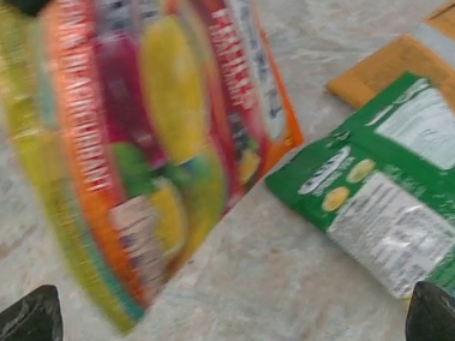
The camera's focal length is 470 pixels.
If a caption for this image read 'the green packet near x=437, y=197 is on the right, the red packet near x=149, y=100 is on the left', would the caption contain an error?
No.
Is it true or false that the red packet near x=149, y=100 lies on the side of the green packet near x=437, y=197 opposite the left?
False.
